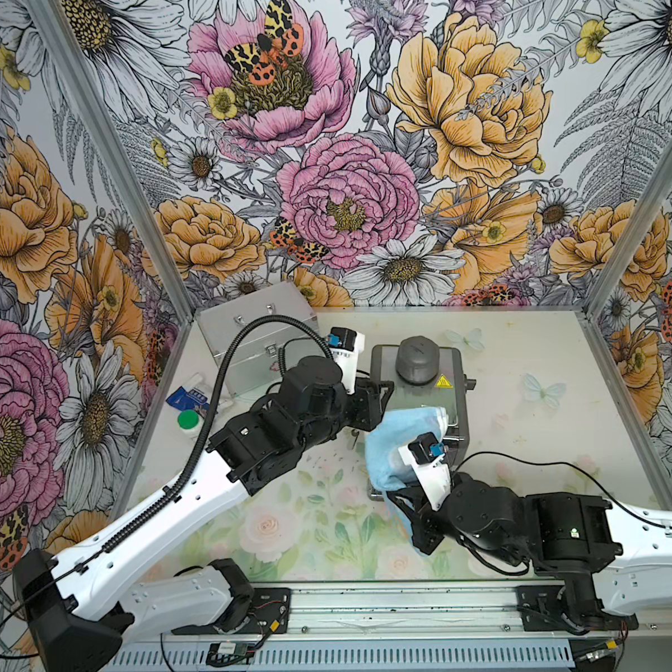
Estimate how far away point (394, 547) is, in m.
0.830
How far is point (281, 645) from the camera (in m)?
0.726
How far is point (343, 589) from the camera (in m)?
0.790
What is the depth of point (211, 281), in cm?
120.3
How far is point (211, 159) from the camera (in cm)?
93.6
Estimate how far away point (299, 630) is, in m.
0.742
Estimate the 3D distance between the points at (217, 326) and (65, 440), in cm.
36.4
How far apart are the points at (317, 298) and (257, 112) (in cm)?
52.1
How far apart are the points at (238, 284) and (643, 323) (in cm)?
107.3
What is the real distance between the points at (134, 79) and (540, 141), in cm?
82.2
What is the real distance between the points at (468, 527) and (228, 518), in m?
0.597
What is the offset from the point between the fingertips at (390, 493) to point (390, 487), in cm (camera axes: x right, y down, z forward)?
0.0, -1.9, -3.3
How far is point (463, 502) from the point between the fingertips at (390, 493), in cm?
19.7
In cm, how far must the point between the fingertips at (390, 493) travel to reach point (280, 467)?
21.0
